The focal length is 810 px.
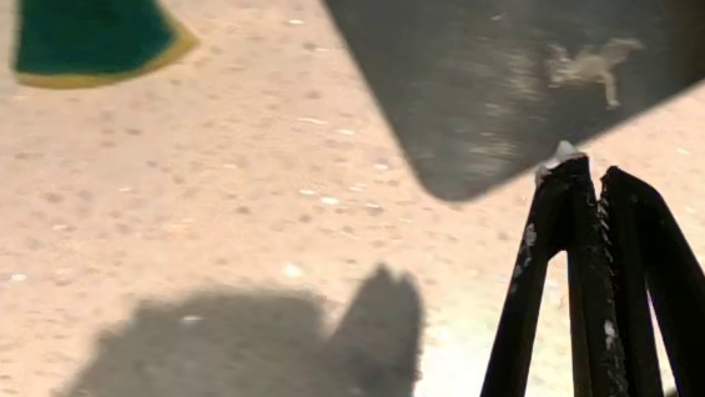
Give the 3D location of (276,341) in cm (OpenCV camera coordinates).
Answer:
(-2.3, 4.6, 27.2)

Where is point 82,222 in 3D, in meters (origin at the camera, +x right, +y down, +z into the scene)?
(-0.083, 0.008, 0.281)

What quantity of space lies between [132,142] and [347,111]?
7.1cm

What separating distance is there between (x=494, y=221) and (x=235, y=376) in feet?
0.33

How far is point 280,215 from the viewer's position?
0.28 metres

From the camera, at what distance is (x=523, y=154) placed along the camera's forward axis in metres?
0.52

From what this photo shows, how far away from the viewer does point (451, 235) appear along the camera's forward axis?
0.930ft

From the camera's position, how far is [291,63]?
301 millimetres

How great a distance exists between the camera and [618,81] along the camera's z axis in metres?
0.53

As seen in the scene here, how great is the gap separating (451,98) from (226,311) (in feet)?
0.98

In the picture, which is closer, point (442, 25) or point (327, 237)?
point (327, 237)

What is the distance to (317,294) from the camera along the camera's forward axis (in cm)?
27.7

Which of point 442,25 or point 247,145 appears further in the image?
point 442,25

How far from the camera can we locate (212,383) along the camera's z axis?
268mm

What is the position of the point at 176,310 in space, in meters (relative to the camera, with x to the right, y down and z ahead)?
(-0.054, 0.036, 0.273)

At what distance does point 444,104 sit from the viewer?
1.745 feet

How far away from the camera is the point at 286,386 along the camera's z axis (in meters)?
0.27

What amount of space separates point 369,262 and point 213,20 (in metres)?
0.10

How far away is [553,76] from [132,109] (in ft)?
1.05

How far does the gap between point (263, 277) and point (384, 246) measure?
0.134 ft
